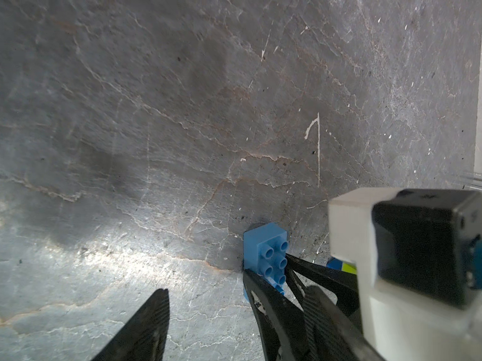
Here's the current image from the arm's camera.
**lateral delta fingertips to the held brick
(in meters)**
0.03 m right

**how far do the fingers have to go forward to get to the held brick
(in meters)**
0.07 m

